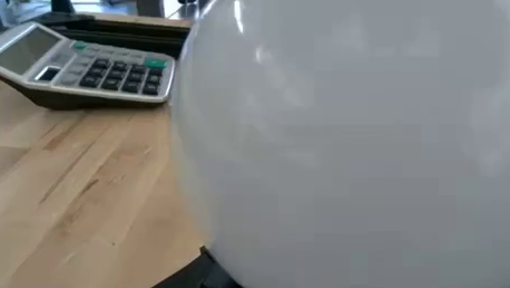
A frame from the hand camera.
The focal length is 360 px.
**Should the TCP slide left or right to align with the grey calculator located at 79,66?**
Left.

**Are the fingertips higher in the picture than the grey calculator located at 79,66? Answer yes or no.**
No.

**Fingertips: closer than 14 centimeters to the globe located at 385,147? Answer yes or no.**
Yes.

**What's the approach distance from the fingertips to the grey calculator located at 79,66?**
16.9 centimeters.

